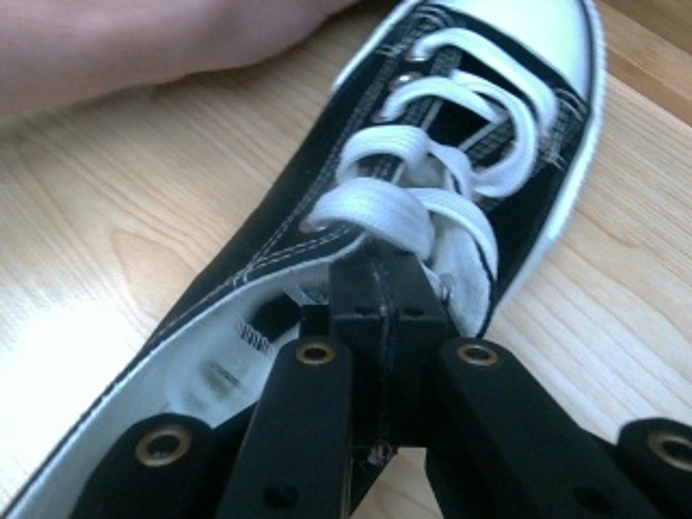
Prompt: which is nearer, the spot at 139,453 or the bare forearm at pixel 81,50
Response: spot at 139,453

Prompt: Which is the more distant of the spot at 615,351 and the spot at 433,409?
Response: spot at 615,351

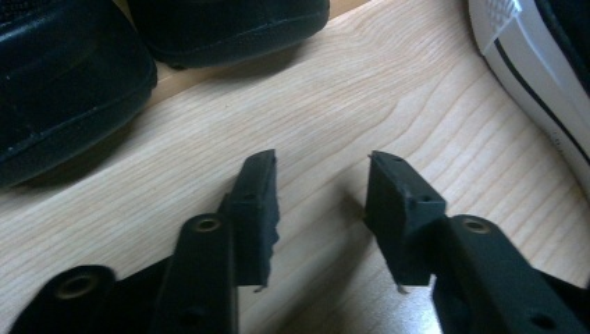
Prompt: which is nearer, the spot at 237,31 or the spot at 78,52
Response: spot at 78,52

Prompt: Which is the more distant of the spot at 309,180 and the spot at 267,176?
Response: spot at 309,180

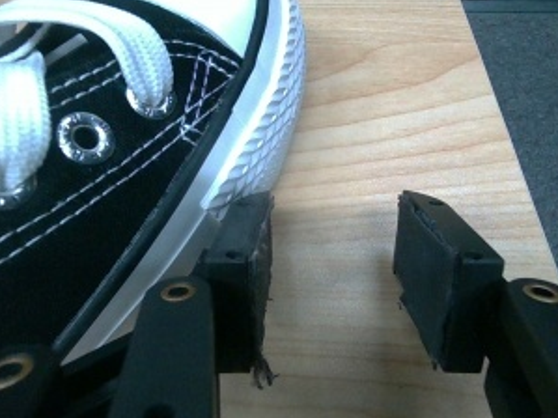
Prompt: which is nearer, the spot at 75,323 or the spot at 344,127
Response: spot at 75,323

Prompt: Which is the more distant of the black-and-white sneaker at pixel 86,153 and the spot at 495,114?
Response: spot at 495,114

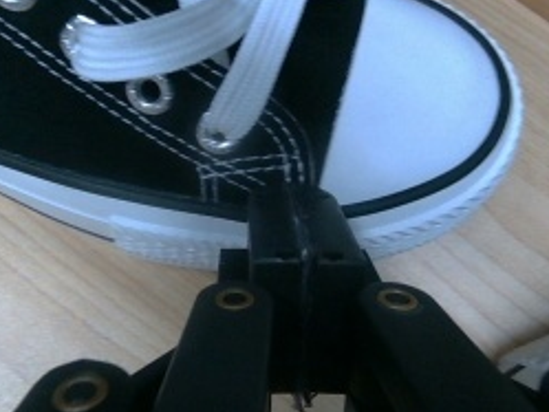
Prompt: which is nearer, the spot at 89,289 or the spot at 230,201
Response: spot at 230,201

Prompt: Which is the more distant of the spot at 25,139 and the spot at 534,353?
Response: spot at 534,353

